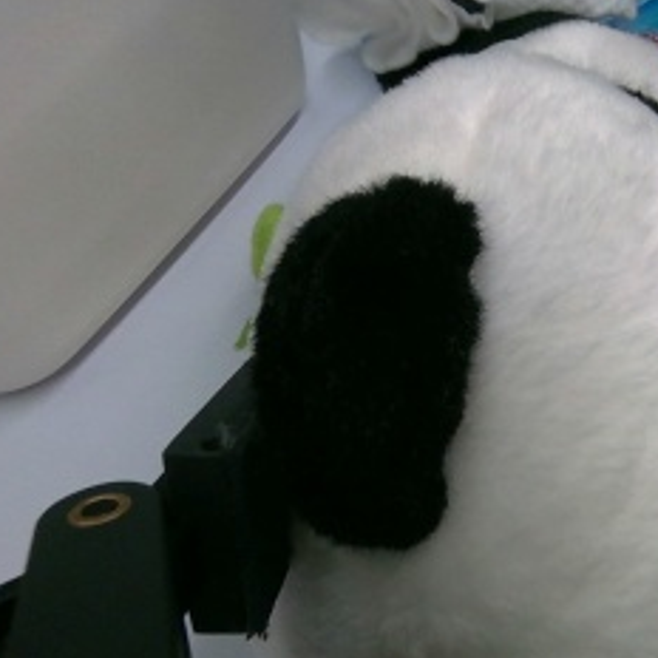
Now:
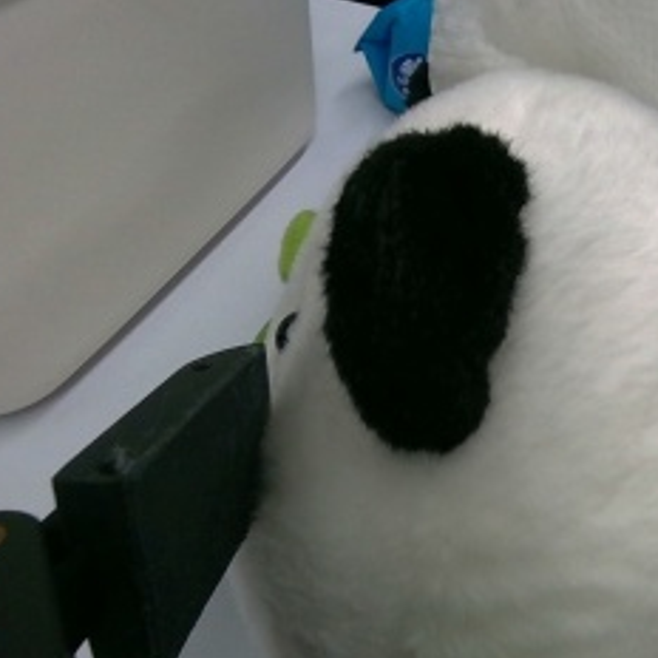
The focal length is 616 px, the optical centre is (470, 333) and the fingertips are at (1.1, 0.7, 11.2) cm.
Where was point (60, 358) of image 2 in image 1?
[63, 336]
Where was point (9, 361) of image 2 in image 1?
[13, 339]
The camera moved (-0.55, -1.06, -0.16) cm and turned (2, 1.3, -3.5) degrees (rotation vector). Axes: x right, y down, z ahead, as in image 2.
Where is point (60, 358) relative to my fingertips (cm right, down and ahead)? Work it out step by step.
In image 1: (63, 336)
Lens distortion: small
Without the rotation = (63, 336) rotated by (-2, -1.3, 3.5) degrees = (43, 332)
Disparity in y = 332 - 358 = -26 px
Pixels from centre = 332 - 333 = -1 px
Depth = (focal length × move down - pixels from centre × move ahead) / disparity = (616 × (-1.06) - (-1) × (-0.16)) / (-26) = (-652.96 - 0.16) / (-26) = -653.12 / (-26) = 25.1 cm
Right of the camera ≈ -16.9 cm
Down from the camera ≈ 1.0 cm
From the fingertips = (right, down, depth) - fingertips = (-16.9, 1.0, 25.1) - (1.1, 0.7, 11.2) = (-18.0, 0.3, 13.9) cm
Between the fingers? no
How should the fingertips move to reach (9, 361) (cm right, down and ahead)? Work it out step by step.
In image 1: (13, 339)
Lens distortion: small
Without the rotation = (13, 339) rotated by (-2, -1.3, 3.5) degrees = (-9, 332)
Disparity in y = 332 - 361 = -29 px
Pixels from centre = 332 - 333 = -1 px
Depth = (focal length × move down - pixels from centre × move ahead) / disparity = (616 × (-1.06) - (-1) × (-0.16)) / (-29) = (-652.96 - 0.16) / (-29) = -653.12 / (-29) = 22.5 cm
Right of the camera ≈ -17.0 cm
Down from the camera ≈ 1.0 cm
From the fingertips = (right, down, depth) - fingertips = (-17.0, 1.0, 22.5) - (1.1, 0.7, 11.2) = (-18.1, 0.3, 11.3) cm
Between the fingers? no
